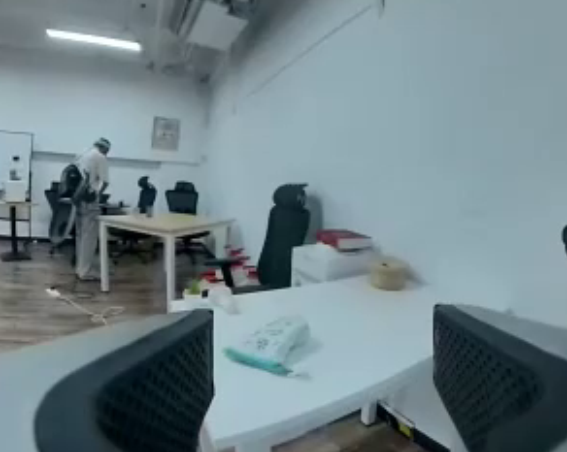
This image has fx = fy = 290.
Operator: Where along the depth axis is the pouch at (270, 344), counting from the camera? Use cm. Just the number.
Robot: 66
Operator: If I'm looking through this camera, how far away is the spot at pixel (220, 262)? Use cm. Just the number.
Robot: 200
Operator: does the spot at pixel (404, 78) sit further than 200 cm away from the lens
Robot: No
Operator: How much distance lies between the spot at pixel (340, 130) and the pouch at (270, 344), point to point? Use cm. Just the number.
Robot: 129
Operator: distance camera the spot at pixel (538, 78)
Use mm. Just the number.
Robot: 627
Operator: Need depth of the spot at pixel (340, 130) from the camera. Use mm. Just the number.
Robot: 1597
